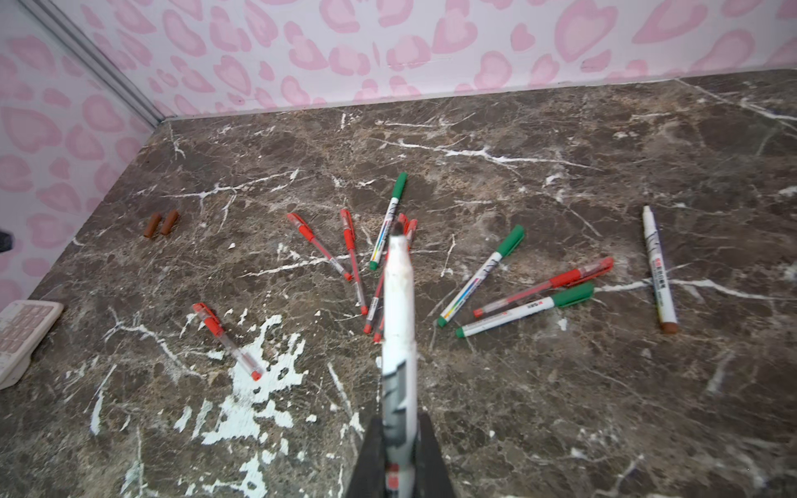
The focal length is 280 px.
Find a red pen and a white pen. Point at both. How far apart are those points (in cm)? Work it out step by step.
Red pen: at (294, 216), depth ≈ 41.1 cm
White pen: at (665, 306), depth ≈ 25.4 cm
Offset in the image plane ≈ 40.5 cm
Depth offset = 41.1 - 25.4 = 15.7 cm
Distance = sqrt(offset in the image plane^2 + depth offset^2) = sqrt(40.5^2 + 15.7^2) = 43.4 cm
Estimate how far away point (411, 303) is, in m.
0.089
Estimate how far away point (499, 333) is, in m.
0.285
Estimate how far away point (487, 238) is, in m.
0.335
